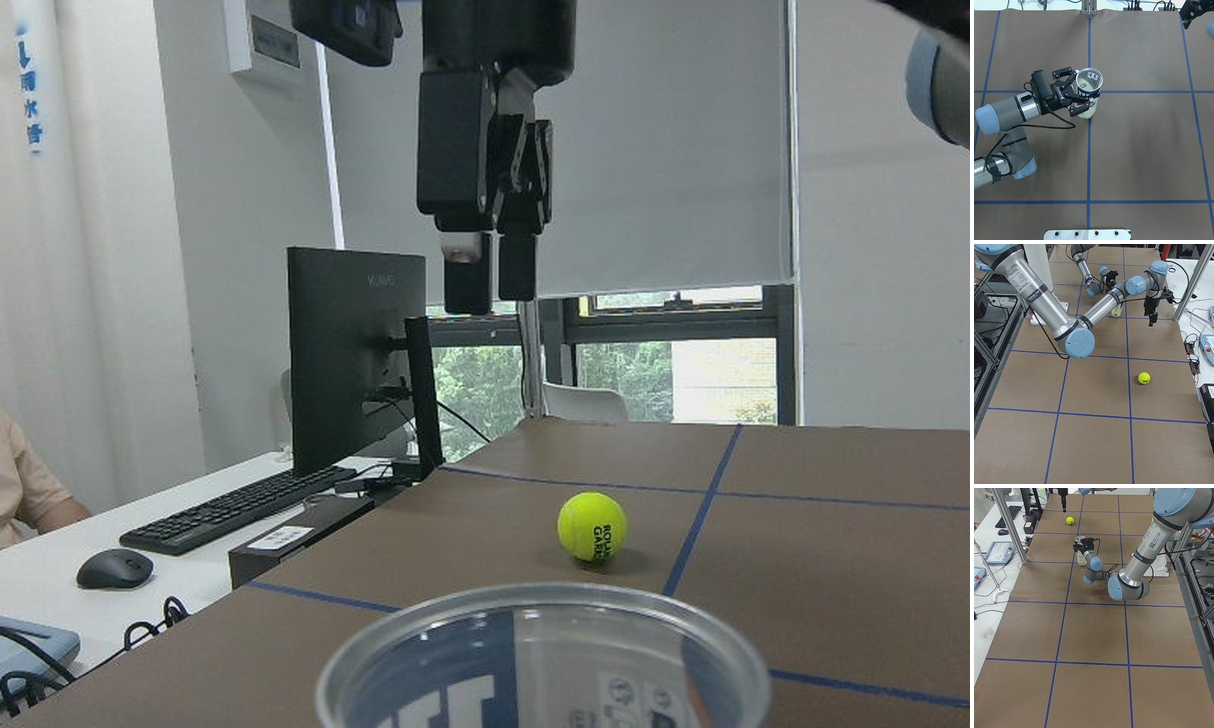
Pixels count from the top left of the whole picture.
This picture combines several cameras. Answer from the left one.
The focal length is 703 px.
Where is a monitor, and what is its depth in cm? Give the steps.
Location: (356, 356)
Edges: (356, 251), (360, 451)
Size in the image = √((360 − 356)² + (451 − 251)²) = 200 px
Actual size ≈ 31.6 cm
Distance from the camera = focal length × actual size ÷ size in the image = 703 × 31.6 ÷ 200 = 111.1 cm
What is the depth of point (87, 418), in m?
2.30
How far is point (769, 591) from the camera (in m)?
0.63
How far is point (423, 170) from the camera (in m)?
0.29
